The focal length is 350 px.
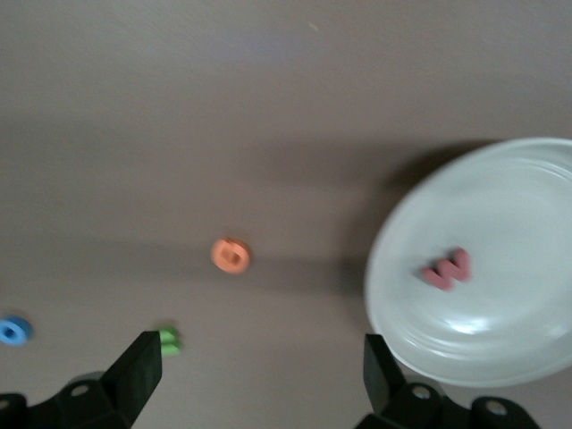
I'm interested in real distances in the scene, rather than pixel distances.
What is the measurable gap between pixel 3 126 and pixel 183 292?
173 millimetres

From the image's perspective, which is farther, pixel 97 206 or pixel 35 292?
pixel 35 292

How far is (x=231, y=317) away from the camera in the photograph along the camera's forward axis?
289 mm

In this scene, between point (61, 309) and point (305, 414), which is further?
point (305, 414)

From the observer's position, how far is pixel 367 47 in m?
0.21

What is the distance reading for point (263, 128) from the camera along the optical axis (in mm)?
233

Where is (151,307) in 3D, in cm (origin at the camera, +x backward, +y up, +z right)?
(-28.7, -7.7, -11.4)

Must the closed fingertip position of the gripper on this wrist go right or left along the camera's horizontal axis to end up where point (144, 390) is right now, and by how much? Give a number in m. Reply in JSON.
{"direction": "left", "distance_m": 0.045}

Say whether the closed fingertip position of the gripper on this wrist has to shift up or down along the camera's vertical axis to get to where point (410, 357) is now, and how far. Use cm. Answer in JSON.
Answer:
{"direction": "down", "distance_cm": 5.3}

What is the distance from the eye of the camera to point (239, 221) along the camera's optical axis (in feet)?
0.84

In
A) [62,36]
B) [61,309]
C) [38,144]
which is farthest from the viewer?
[61,309]

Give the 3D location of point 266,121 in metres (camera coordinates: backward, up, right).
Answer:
(-0.232, 0.063, -0.014)

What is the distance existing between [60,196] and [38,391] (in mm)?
206

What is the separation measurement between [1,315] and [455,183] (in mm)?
379

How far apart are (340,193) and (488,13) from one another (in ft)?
0.46

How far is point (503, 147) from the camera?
0.675 feet

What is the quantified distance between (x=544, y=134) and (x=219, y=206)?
22.9cm

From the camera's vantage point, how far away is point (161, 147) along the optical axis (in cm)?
23.9

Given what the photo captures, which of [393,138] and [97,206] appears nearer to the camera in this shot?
[393,138]

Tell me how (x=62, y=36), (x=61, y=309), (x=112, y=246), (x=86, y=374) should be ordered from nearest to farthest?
(x=62, y=36), (x=112, y=246), (x=61, y=309), (x=86, y=374)

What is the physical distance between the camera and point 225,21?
0.21 meters

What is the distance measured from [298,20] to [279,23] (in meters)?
0.01

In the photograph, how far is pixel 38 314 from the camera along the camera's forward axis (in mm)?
292

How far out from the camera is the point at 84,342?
0.991 ft

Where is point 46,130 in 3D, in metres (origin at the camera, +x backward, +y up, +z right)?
(-0.236, 0.059, -0.166)

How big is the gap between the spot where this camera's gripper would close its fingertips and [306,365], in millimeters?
163

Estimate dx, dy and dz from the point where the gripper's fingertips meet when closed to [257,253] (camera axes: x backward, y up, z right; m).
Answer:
(-0.103, 0.031, -0.013)
